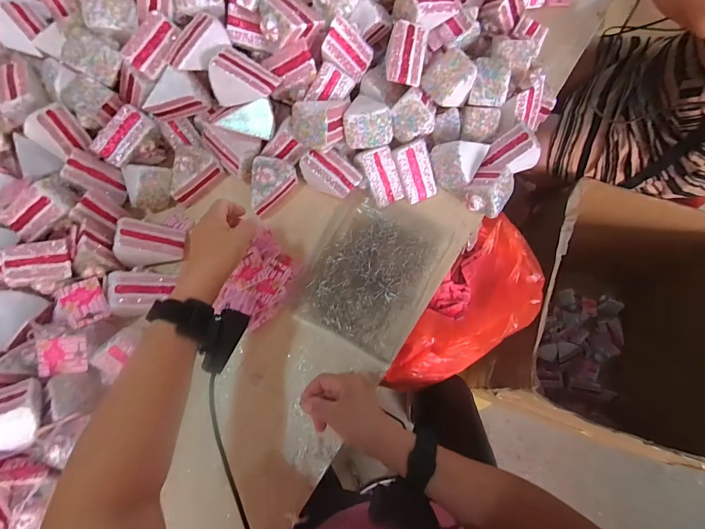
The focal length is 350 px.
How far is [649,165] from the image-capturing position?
2.871ft

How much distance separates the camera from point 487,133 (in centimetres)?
58.1

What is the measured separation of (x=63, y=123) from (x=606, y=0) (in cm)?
109.5

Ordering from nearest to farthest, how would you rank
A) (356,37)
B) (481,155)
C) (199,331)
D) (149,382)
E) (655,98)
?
(149,382) < (199,331) < (356,37) < (481,155) < (655,98)

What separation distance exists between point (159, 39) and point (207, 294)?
405mm

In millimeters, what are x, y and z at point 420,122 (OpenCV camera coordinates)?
(100, -207, 505)

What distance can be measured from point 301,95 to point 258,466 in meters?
0.530

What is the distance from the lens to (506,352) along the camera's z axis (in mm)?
954

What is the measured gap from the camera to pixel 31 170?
550 millimetres

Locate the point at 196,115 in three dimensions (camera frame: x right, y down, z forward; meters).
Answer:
(-0.257, -0.246, 0.573)

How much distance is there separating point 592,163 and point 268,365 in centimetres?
93.1

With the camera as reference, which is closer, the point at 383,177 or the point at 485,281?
the point at 383,177

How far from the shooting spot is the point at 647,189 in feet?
3.086

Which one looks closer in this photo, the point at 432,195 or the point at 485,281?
the point at 432,195

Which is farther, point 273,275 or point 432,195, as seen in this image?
point 432,195

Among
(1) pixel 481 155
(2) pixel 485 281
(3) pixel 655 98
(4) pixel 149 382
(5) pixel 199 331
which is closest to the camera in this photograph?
(4) pixel 149 382

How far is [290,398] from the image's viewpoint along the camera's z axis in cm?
49.5

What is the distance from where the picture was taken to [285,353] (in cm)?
51.2

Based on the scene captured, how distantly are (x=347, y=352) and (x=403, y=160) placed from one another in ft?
1.001

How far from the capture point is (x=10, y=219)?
19.61 inches

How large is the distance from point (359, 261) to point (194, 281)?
9.53 inches

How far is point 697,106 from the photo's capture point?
77.1cm

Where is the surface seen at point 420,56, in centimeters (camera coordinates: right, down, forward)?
(10.3, -31.5, 52.3)
